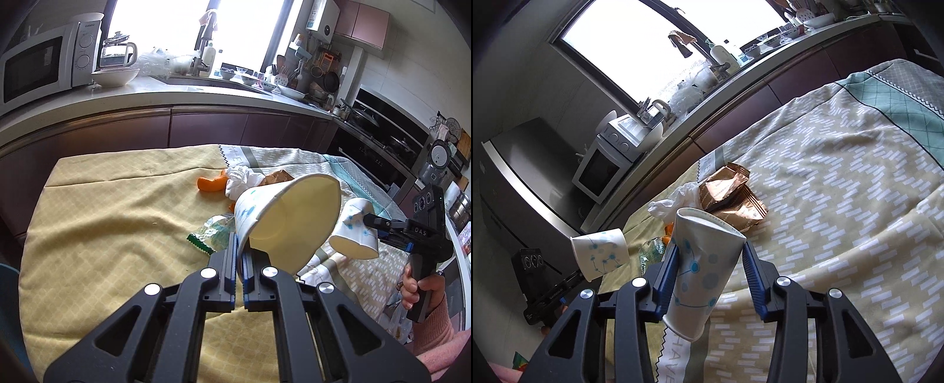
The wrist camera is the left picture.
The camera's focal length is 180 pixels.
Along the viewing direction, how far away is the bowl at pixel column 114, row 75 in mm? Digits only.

387

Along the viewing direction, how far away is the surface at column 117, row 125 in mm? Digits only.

390

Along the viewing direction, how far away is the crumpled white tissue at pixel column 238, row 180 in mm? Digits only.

259

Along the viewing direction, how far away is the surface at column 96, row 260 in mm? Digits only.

144

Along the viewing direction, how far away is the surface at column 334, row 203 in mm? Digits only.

132

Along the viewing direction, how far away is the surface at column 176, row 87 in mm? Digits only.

506

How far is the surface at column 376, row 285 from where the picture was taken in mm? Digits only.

212

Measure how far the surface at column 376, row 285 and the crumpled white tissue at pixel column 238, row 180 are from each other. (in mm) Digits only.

305

